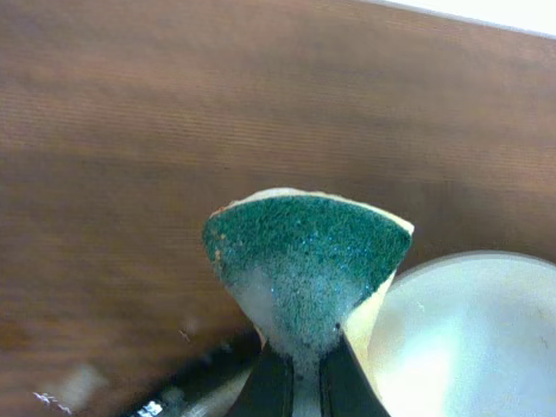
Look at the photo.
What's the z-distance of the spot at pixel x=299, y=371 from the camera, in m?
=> approximately 0.079 m
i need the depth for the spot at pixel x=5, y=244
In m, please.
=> approximately 0.168 m
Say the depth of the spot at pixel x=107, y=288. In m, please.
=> approximately 0.168 m
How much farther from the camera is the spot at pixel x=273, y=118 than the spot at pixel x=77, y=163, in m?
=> approximately 0.030 m
